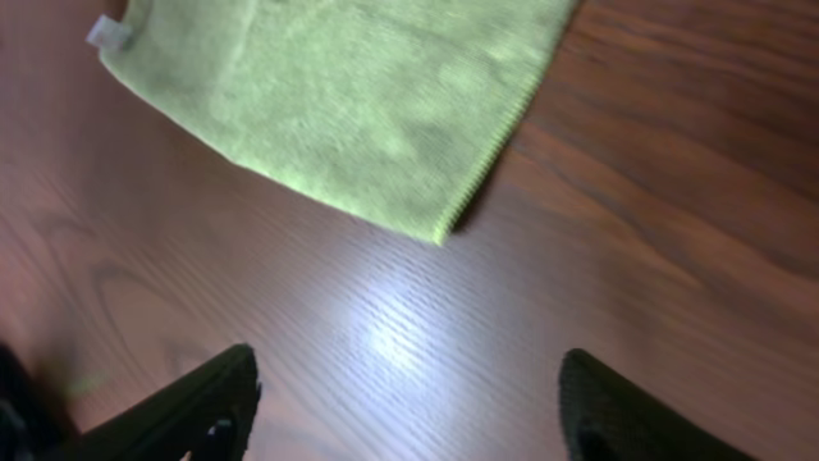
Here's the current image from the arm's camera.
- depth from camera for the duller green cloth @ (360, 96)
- ~9 inches.
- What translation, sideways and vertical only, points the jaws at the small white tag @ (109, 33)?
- 8 inches to the left, 3 inches up.
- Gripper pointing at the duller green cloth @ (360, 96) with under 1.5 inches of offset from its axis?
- No.
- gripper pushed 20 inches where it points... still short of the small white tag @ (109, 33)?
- No.
